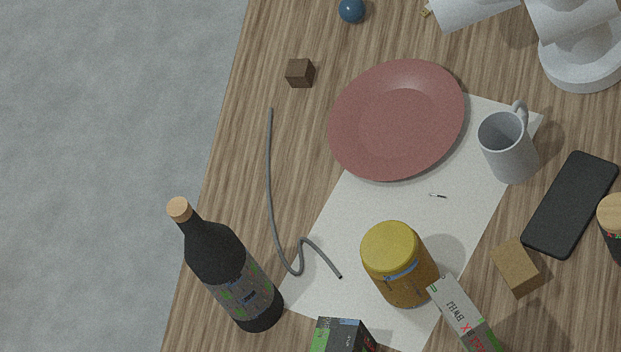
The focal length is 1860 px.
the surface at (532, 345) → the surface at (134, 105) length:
1.80 m
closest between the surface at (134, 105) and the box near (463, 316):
The box near (463, 316)
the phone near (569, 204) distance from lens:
2.56 m
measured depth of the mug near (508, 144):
2.64 m
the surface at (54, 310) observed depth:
3.89 m
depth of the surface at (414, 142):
2.70 m
